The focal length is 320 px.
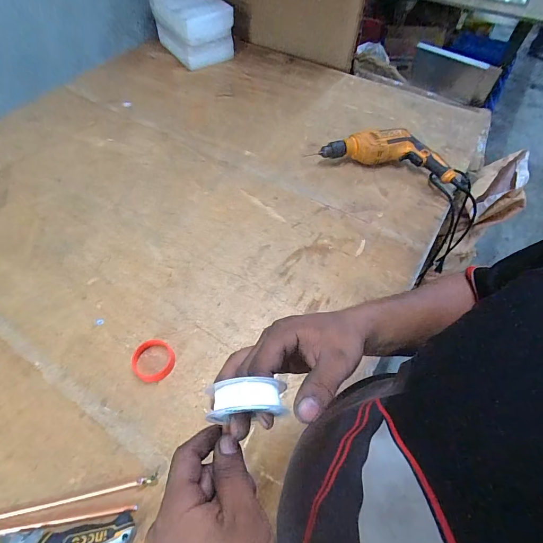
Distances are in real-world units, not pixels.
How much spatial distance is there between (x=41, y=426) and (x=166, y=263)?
33.8 centimetres

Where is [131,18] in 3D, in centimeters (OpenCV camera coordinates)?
(-45.3, -81.9, 103.7)

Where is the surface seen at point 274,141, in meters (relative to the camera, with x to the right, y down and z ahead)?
(0.010, -0.375, 0.921)

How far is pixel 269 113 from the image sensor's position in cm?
99.1

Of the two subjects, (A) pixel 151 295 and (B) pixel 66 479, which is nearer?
(B) pixel 66 479

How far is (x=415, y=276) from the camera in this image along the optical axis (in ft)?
2.18

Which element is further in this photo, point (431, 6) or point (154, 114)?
point (431, 6)

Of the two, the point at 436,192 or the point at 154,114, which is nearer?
the point at 436,192

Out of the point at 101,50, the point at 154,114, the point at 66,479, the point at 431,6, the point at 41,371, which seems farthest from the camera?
the point at 431,6

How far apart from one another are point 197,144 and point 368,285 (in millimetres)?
589

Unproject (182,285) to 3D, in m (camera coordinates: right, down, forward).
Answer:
(-0.178, 0.028, 0.638)

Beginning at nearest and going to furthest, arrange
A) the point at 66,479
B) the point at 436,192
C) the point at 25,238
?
the point at 66,479 < the point at 25,238 < the point at 436,192

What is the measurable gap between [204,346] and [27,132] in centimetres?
78.8

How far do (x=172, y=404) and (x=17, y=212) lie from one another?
1.909ft

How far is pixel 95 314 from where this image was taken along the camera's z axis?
1.971 ft

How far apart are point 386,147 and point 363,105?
291 millimetres

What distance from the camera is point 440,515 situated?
6.59 inches

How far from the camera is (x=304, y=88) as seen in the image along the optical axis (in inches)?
42.26

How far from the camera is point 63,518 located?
0.43m

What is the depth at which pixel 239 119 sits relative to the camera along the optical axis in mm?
960

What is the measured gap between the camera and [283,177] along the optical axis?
32.22 inches

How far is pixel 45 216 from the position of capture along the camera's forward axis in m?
0.72

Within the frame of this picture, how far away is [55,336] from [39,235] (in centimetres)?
24.9
